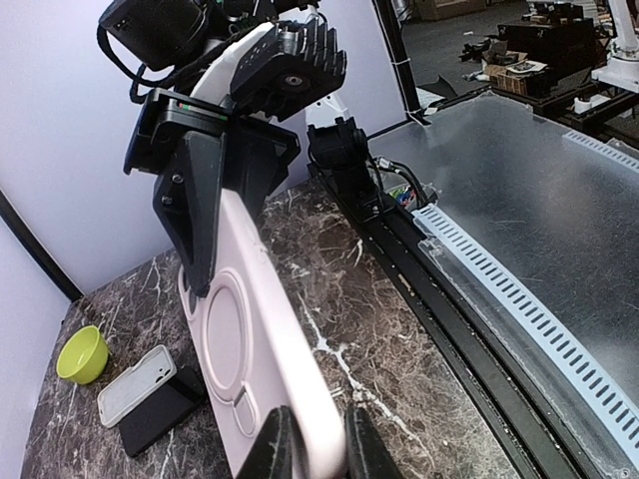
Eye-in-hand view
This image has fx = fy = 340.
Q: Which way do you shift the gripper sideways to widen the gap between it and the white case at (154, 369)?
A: right
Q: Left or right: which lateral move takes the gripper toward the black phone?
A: left
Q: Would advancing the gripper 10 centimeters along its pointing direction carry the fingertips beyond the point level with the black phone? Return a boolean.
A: false
